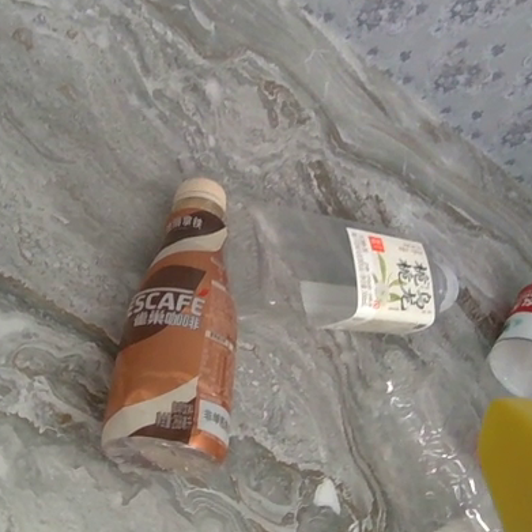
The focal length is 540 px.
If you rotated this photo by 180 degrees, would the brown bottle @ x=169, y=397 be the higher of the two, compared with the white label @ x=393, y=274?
Yes.
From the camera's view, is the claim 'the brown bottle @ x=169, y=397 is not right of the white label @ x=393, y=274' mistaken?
No.
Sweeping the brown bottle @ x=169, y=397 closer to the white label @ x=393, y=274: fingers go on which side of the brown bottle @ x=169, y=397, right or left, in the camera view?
Left.
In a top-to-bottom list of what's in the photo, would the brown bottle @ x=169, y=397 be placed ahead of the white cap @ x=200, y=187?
No.
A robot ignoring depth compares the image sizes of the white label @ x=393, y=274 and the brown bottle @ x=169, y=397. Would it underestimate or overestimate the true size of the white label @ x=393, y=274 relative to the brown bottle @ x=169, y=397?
Underestimate.
